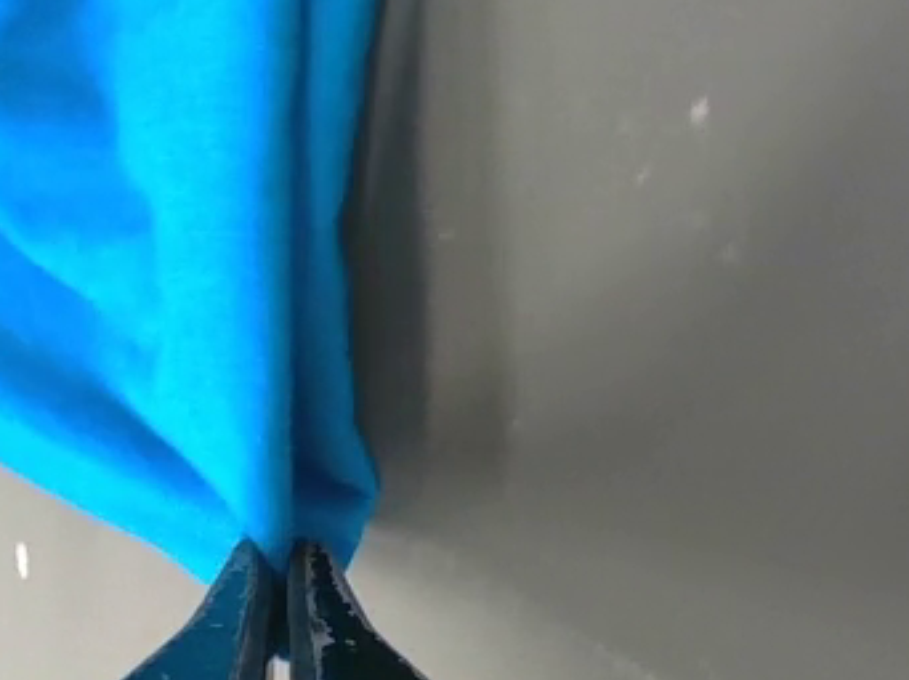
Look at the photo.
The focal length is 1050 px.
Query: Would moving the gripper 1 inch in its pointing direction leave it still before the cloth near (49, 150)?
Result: yep
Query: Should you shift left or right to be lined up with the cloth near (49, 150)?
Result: left
